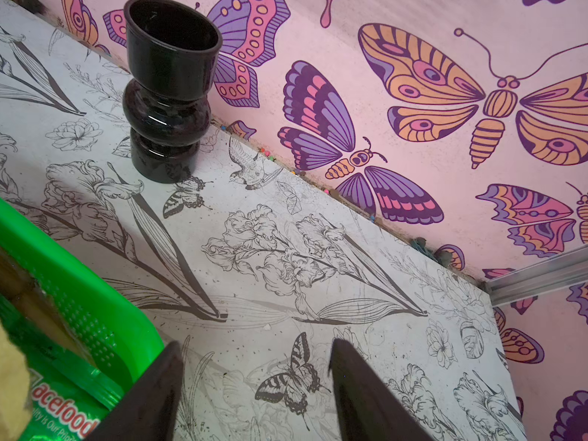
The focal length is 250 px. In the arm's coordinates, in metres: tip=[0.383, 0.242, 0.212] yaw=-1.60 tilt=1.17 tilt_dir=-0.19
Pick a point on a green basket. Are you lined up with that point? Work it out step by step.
Green basket: at (113, 328)
Going straight down, the gripper lands at: (186, 398)
Error right in the picture ≈ -0.070 m
Error up in the picture ≈ 0.031 m
Picture right, in the arm's axes = (cos(yaw), sin(yaw)) = (cos(-1.60), sin(-1.60)) = (-0.029, -1.000)
Picture up, in the arm's axes = (-sin(yaw), cos(yaw)) = (1.000, -0.029)
Move = error right × picture right + error up × picture up = -0.070 × (-0.029, -1.000) + 0.031 × (1.000, -0.029) = (0.033, 0.069) m
New position = tip + move = (0.383, 0.242) + (0.033, 0.069) = (0.416, 0.311) m
Length of the move = √(0.033² + 0.069²) = 0.076 m
Lined up (within 0.02 m)? 0.076 ≥ 0.02, so no
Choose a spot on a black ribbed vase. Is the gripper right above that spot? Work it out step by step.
Black ribbed vase: at (162, 118)
Going straight down, the gripper lands at: (186, 398)
Error right in the picture ≈ -0.087 m
Error up in the picture ≈ 0.234 m
Picture right, in the arm's axes = (cos(yaw), sin(yaw)) = (cos(-1.60), sin(-1.60)) = (-0.029, -1.000)
Picture up, in the arm's axes = (-sin(yaw), cos(yaw)) = (1.000, -0.029)
Move = error right × picture right + error up × picture up = -0.087 × (-0.029, -1.000) + 0.234 × (1.000, -0.029) = (0.237, 0.080) m
New position = tip + move = (0.383, 0.242) + (0.237, 0.080) = (0.620, 0.322) m
Length of the move = √(0.237² + 0.080²) = 0.250 m
Lined up (within 0.02 m)? 0.250 ≥ 0.02, so no
